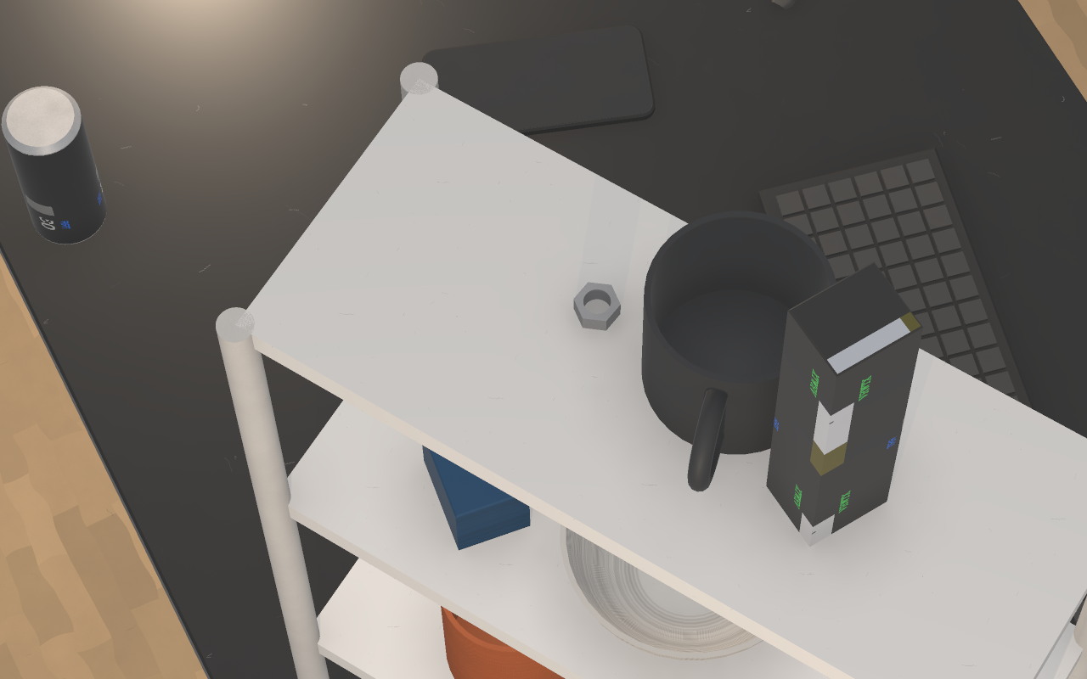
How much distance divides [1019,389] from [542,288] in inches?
28.58

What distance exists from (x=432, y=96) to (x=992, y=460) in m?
0.325

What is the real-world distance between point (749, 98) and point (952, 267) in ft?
0.652

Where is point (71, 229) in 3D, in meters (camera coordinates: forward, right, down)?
(2.211, -0.326, -0.076)

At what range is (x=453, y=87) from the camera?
2277mm

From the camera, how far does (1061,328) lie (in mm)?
2195

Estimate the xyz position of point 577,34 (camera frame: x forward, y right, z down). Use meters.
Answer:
(2.295, 0.024, -0.219)

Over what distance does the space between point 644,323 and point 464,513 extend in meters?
0.234

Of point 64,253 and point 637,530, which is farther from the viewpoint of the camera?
point 64,253

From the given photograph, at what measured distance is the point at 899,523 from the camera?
4.777ft

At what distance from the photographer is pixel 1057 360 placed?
86.01 inches

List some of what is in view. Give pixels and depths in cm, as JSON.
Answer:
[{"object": "can", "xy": [54, 165], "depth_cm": 213.1}, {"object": "nut", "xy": [597, 294], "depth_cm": 150.4}]

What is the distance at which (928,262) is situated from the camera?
86.61 inches

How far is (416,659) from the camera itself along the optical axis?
1.862 meters

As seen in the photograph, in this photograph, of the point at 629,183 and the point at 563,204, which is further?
the point at 629,183

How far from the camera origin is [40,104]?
2129 millimetres

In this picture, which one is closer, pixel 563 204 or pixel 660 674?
pixel 563 204

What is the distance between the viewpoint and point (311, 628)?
184.0 centimetres
